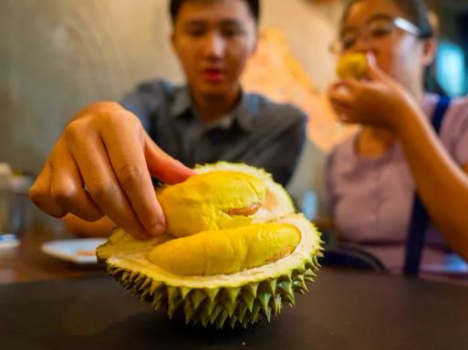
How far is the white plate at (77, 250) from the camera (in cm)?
66.1
